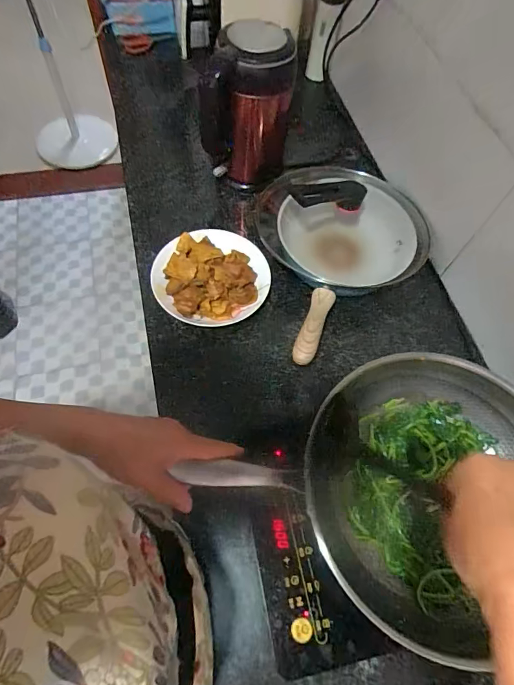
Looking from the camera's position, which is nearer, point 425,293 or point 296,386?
point 296,386

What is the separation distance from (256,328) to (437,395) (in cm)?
30.6

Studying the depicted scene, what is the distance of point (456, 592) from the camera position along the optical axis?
1.468 ft

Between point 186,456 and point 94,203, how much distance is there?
1983 millimetres

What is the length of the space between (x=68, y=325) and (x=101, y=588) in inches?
65.22

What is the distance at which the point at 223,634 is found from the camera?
49.3 cm

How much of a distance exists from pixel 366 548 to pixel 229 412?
0.268 metres

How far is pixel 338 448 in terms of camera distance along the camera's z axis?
52.3 centimetres

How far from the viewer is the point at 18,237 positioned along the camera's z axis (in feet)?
6.249

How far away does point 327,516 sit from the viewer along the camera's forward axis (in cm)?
48.9

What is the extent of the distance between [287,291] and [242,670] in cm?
55.6

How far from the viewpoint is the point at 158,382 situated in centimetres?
64.3

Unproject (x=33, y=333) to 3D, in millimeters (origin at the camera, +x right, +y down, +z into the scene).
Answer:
(-896, -38, 1586)

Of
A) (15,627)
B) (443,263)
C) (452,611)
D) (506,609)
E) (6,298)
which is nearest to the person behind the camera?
(506,609)

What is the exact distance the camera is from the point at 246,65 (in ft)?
2.197

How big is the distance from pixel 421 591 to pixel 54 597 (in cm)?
40.0

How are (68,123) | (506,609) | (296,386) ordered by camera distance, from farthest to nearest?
(68,123) > (296,386) > (506,609)

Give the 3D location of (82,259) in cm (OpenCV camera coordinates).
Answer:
(-80.9, -38.6, 183.0)

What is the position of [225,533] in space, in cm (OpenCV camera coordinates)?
(-4.3, 26.0, 53.6)

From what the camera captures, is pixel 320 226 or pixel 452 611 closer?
pixel 452 611

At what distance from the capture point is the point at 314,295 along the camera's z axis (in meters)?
0.649

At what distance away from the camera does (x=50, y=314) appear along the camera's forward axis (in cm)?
175.0

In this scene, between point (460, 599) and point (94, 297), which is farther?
point (94, 297)
